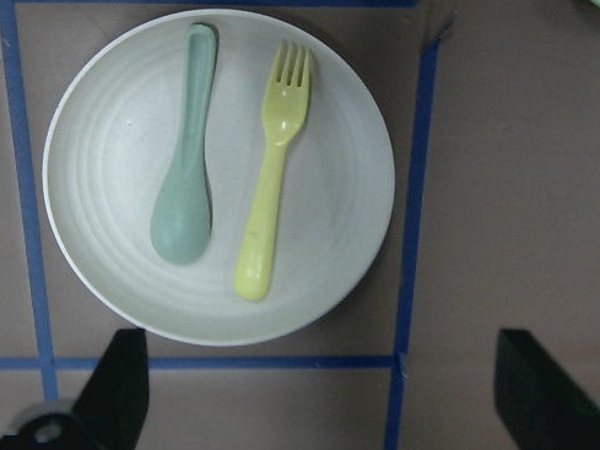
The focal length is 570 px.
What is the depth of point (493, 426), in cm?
42.4
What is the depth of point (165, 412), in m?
0.411
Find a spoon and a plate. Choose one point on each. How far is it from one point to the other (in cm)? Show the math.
Spoon: pixel (180, 222), depth ≈ 36.1 cm
Plate: pixel (113, 130), depth ≈ 34.2 cm
Offset in the image plane ≈ 6.8 cm
Depth offset = 36.1 - 34.2 = 1.9 cm
Total distance = √(offset in the image plane² + depth offset²) = √(6.8² + 1.9²) = 7.1 cm
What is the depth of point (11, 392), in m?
0.401
